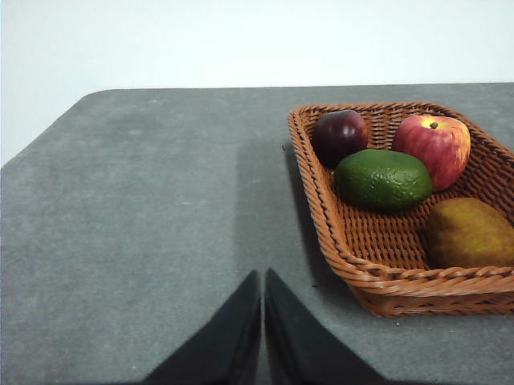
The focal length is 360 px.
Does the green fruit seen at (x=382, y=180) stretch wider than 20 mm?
yep

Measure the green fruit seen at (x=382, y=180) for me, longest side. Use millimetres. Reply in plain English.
The longest visible dimension of the green fruit seen at (x=382, y=180) is 84 mm.

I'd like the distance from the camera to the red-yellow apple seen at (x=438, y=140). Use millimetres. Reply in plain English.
The estimated depth of the red-yellow apple seen at (x=438, y=140) from the camera is 333 mm.

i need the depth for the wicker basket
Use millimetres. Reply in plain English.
Looking through the camera, the wicker basket is about 297 mm away.

